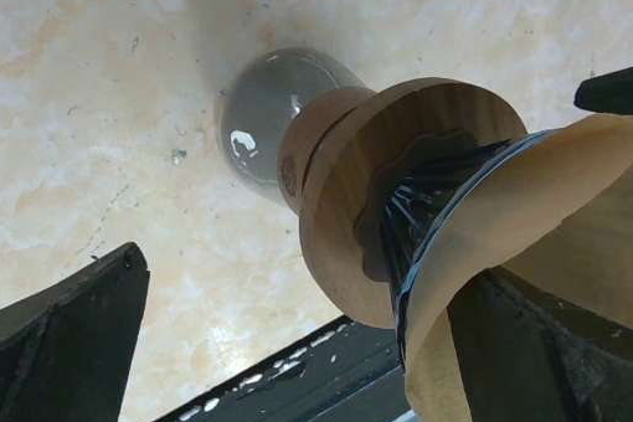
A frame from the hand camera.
Looking at the image, how far left or right of the fingertips is the brown paper coffee filter at pixel 605,214? Answer: 93 millimetres to the right to line up with the brown paper coffee filter at pixel 605,214.
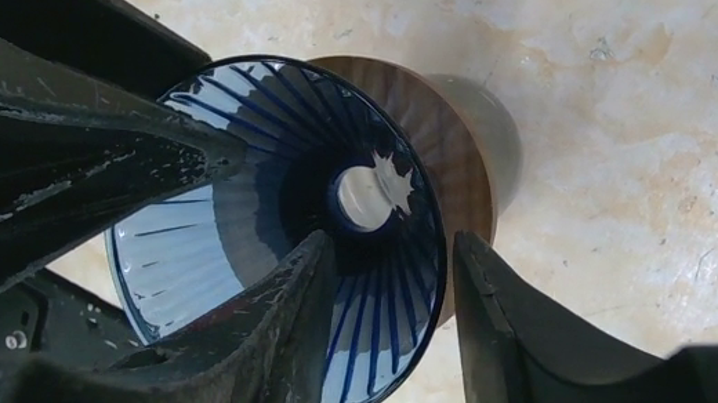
Looking at the image, how far left or right of the fingertips is the filter at pixel 332,175? Answer: 24 millimetres to the left to line up with the filter at pixel 332,175.
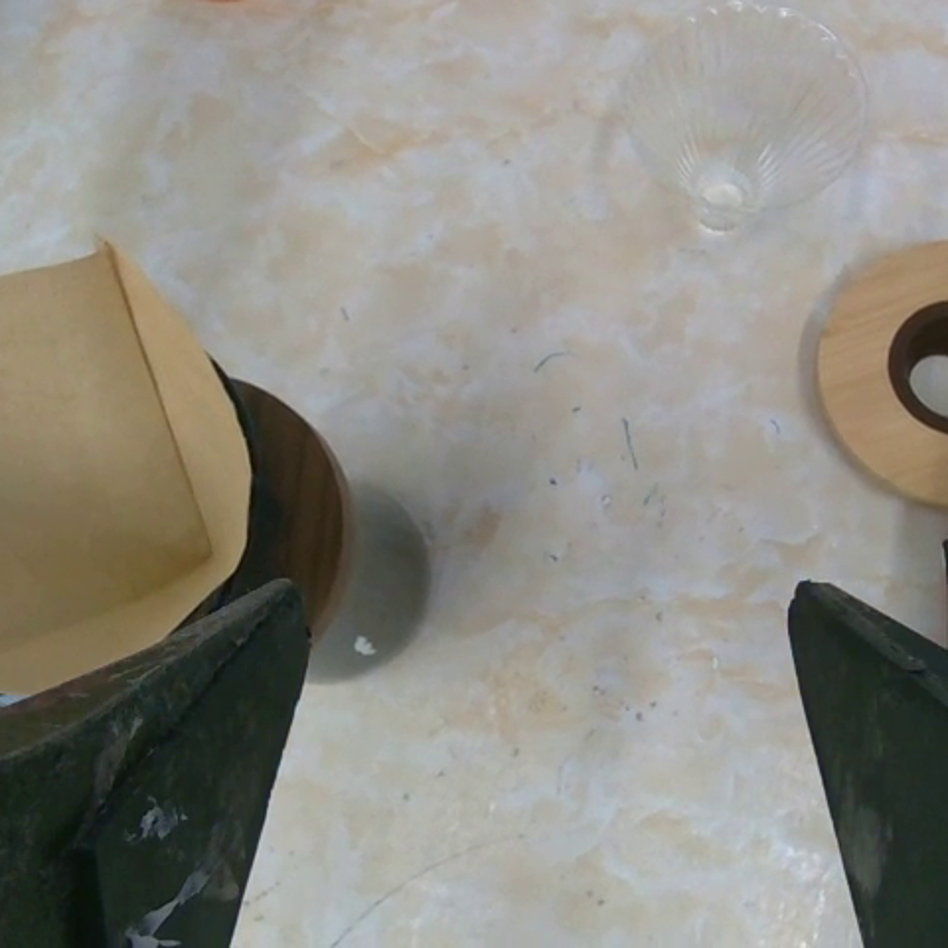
Looking at the image, how far left or right of the fingertips is the tan paper coffee filter at pixel 0,508? Answer: 143 millimetres to the left to line up with the tan paper coffee filter at pixel 0,508.
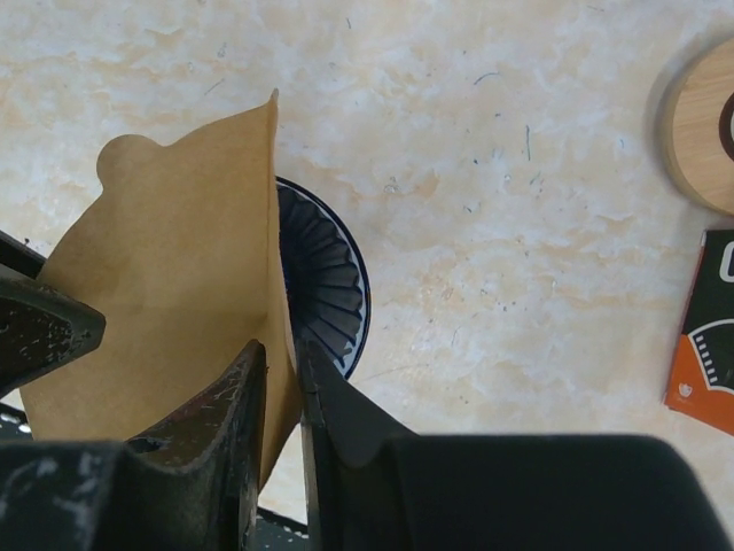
Looking at the image, how far left or right of the fingertips is the brown paper coffee filter at pixel 165,257? Answer: 33 millimetres to the left to line up with the brown paper coffee filter at pixel 165,257.
